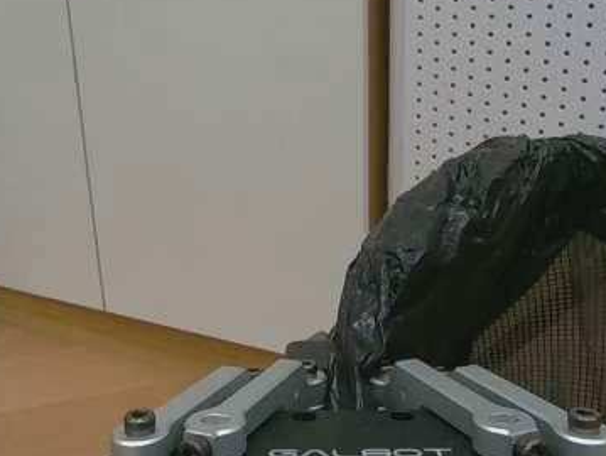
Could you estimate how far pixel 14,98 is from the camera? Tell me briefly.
I'd estimate 911 mm.
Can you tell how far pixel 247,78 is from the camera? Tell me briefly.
About 733 mm.
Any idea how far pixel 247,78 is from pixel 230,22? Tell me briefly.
The distance is about 63 mm.
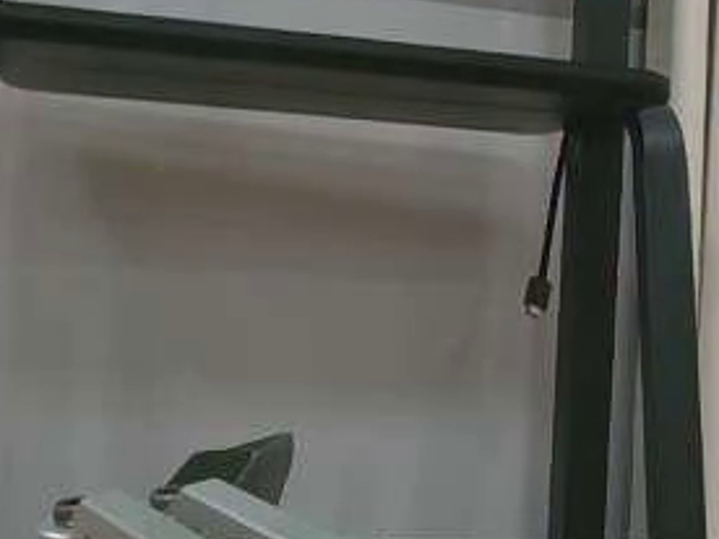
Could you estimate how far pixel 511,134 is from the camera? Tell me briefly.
I'd estimate 1018 mm.
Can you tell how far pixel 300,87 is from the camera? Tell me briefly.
About 750 mm.
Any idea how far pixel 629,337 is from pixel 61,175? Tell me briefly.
The distance is about 526 mm.
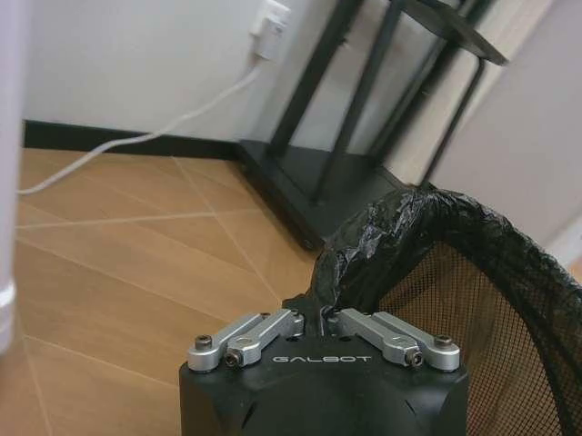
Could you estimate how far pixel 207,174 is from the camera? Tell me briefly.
I'd estimate 959 mm.
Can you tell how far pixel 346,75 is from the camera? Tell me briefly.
About 1139 mm.
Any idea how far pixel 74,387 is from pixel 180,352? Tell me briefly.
The distance is about 139 mm.
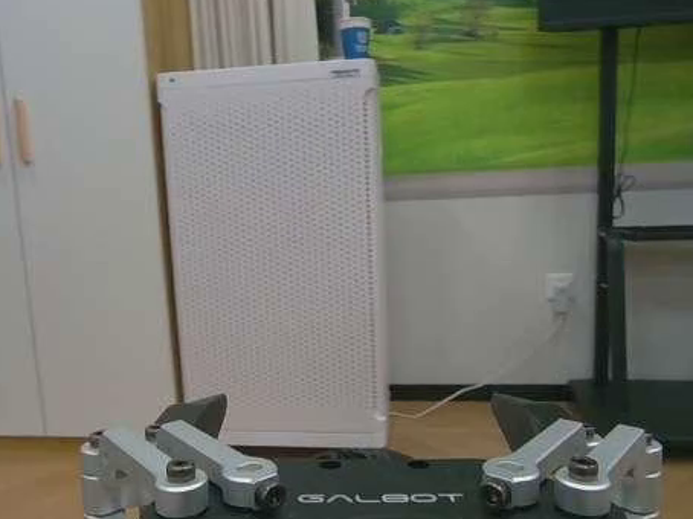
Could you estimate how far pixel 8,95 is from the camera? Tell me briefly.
I'd estimate 1544 mm.
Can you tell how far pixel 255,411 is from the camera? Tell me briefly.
About 1620 mm.
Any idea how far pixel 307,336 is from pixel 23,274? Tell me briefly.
The distance is about 798 mm.
